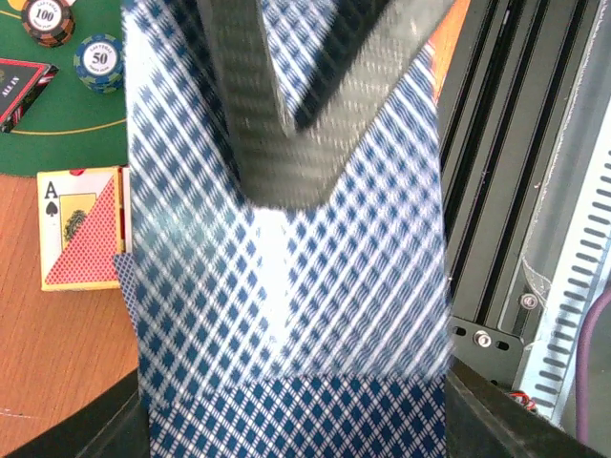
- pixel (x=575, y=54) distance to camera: 12.0 in
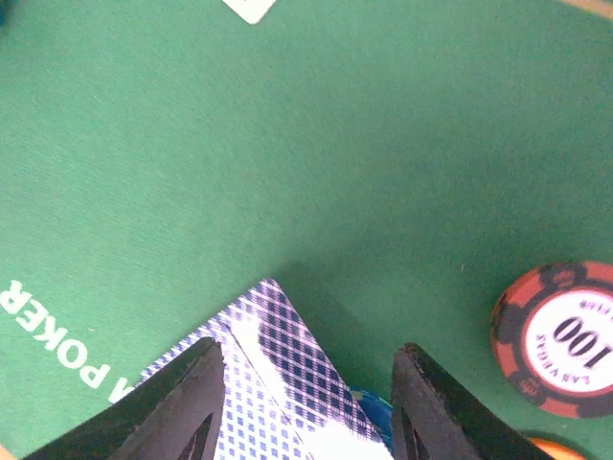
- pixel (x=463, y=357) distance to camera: 4.3 in
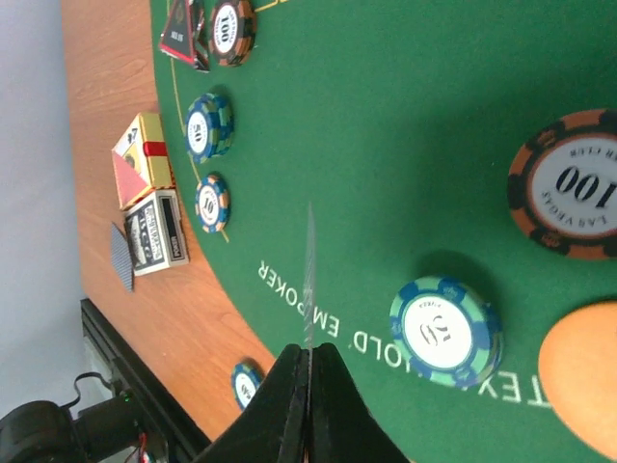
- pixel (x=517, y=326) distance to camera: 5.1 in
